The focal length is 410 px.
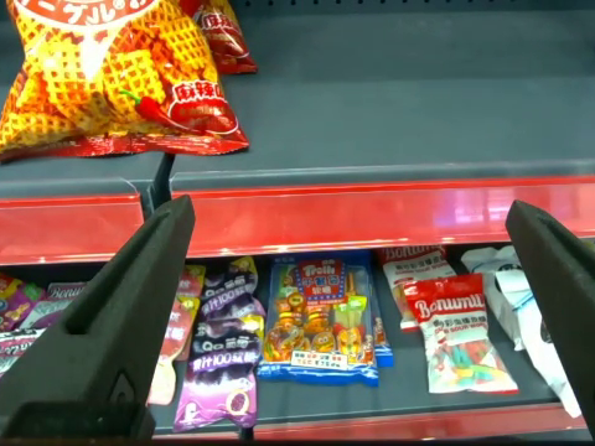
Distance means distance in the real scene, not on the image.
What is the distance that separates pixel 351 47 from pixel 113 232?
0.274 meters

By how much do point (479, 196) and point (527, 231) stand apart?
13.3cm

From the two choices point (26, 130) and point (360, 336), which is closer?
point (26, 130)

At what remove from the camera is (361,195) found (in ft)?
0.759

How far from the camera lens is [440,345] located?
0.568m

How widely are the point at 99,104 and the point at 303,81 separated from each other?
0.160 meters

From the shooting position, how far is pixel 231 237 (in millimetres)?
240

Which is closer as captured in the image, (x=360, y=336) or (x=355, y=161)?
(x=355, y=161)

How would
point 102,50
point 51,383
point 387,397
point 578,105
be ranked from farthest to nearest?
point 387,397, point 578,105, point 102,50, point 51,383

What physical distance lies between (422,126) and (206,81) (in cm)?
14.5

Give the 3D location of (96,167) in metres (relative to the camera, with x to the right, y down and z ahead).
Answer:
(-0.122, -0.034, 0.255)

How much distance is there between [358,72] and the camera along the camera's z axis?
1.129ft

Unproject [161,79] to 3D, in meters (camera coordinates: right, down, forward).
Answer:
(-0.076, -0.081, 0.235)

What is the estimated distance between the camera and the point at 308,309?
605 mm

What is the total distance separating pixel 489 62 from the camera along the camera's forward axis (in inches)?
14.05

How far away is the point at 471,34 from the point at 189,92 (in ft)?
1.034

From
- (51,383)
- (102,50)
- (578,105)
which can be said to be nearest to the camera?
(51,383)

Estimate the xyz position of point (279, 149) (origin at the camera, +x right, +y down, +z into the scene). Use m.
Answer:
(-0.011, -0.047, 0.259)

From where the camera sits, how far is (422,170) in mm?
236

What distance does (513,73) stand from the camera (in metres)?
0.340

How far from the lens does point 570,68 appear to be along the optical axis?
346 mm

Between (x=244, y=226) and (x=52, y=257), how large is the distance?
122 millimetres
